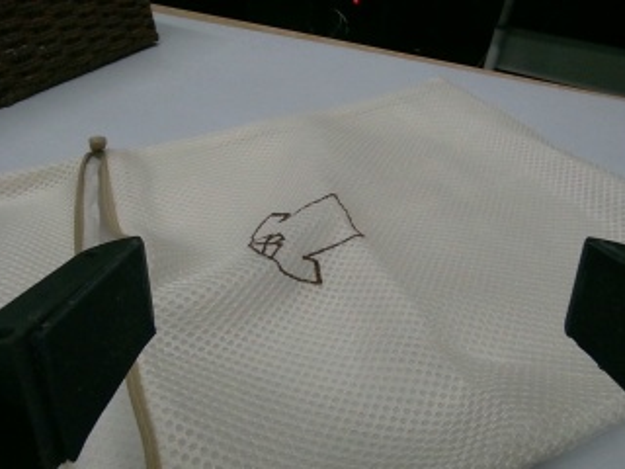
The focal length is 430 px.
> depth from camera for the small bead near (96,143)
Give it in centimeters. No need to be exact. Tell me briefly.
Estimated at 28 centimeters.
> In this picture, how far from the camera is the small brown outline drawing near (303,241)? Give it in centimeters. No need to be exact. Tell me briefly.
22 centimeters from the camera.
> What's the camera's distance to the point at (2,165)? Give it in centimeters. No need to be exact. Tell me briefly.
About 30 centimeters from the camera.
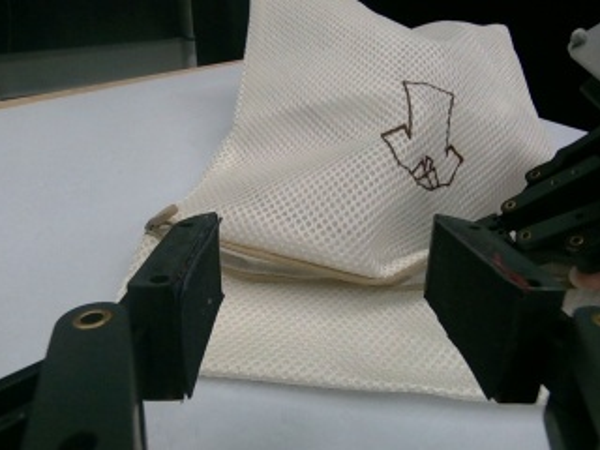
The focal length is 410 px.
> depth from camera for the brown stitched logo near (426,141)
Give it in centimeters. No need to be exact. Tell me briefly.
Estimated at 23 centimeters.
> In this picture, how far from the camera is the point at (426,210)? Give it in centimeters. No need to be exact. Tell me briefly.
23 centimeters from the camera.
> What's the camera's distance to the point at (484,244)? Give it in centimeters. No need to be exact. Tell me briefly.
About 9 centimeters from the camera.
